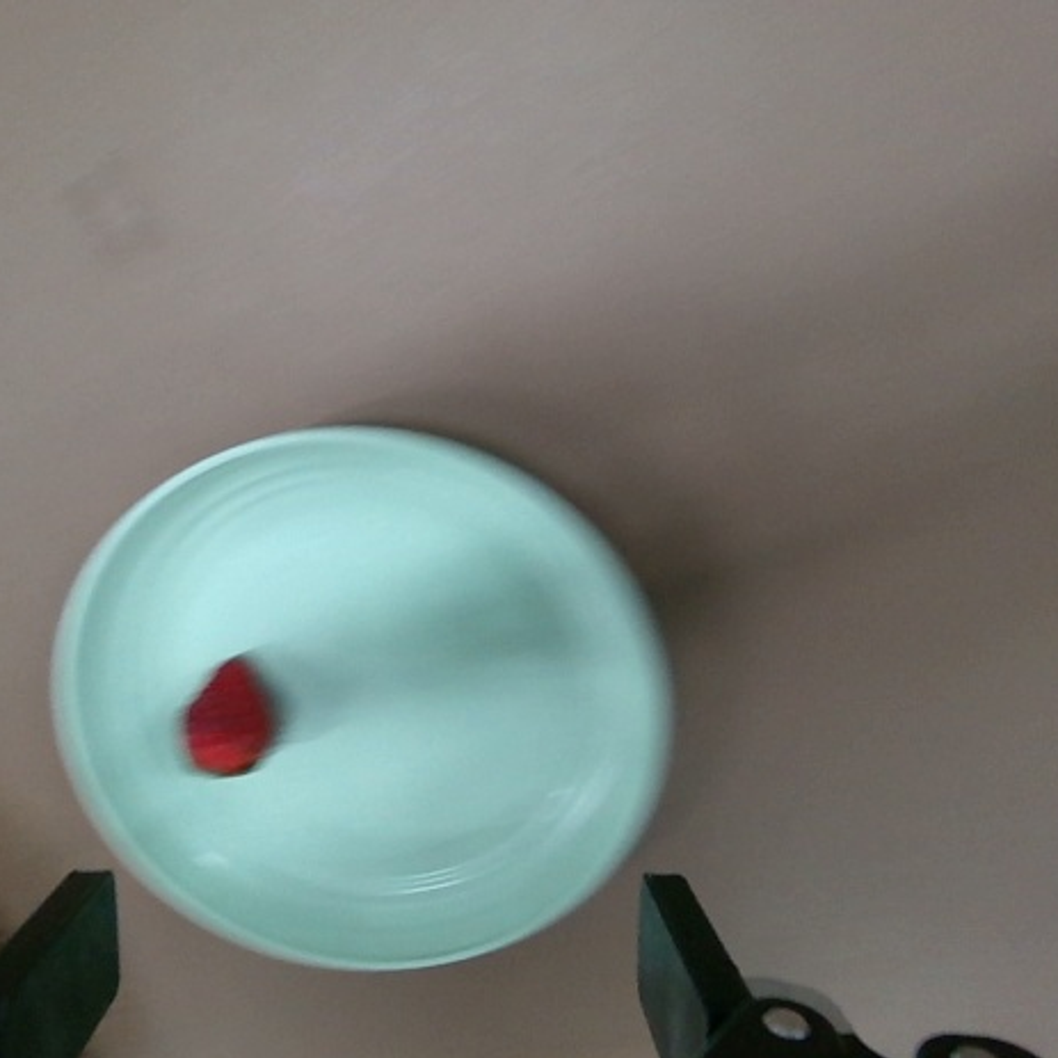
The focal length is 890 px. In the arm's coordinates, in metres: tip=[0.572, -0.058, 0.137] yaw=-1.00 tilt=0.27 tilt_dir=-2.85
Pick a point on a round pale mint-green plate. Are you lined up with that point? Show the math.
Round pale mint-green plate: pixel (453, 661)
Where the gripper would land: (435, 604)
Offset right in the picture ≈ 0.006 m
Offset up in the picture ≈ -0.020 m
Picture right, in the arm's axes = (cos(yaw), sin(yaw)) = (cos(-1.00), sin(-1.00)) = (0.540, -0.841)
Picture up, in the arm's axes = (-sin(yaw), cos(yaw)) = (0.841, 0.540)
Move = offset right × picture right + offset up × picture up = 0.006 × (0.540, -0.841) + (-0.020) × (0.841, 0.540) = (-0.014, -0.016) m
Target = tip + move = (0.572, -0.058) + (-0.014, -0.016) = (0.558, -0.074) m
Length of the move = √((-0.014)² + (-0.016)²) = 0.021 m
Lined up (within 0.02 m)? 0.021 ≥ 0.02, so no
